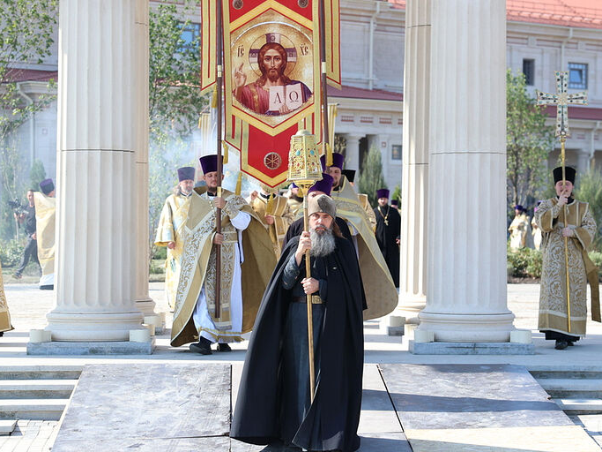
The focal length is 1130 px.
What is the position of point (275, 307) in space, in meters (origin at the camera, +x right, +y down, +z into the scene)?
(-0.18, 0.58, 7.99)

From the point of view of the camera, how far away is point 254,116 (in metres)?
12.1

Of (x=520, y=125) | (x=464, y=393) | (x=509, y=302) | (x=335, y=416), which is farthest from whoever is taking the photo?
(x=520, y=125)

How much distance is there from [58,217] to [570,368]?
16.8 feet

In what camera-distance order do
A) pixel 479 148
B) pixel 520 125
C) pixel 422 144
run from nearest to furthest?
pixel 479 148 → pixel 422 144 → pixel 520 125

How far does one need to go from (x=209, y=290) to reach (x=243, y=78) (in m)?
2.37

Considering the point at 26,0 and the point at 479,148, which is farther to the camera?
the point at 26,0

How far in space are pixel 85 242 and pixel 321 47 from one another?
10.4 ft

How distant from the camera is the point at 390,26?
43.5 meters

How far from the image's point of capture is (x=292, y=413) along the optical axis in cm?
783

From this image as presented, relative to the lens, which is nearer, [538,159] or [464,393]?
[464,393]

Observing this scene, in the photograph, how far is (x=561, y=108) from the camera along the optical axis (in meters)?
13.3

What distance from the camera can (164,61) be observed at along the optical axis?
2814cm

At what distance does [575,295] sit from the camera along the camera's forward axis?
12.3 metres

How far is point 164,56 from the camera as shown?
2828cm

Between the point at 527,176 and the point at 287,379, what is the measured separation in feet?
115

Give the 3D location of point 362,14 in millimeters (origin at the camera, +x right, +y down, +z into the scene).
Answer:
(2317, -7924, 42364)

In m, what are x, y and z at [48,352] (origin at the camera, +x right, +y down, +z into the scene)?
(-2.39, 1.20, 10.69)

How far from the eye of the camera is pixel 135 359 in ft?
34.6

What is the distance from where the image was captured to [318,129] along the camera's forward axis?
1208 cm

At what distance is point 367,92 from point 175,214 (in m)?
27.8

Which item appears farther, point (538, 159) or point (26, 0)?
point (538, 159)

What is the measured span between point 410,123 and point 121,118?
14.3 feet
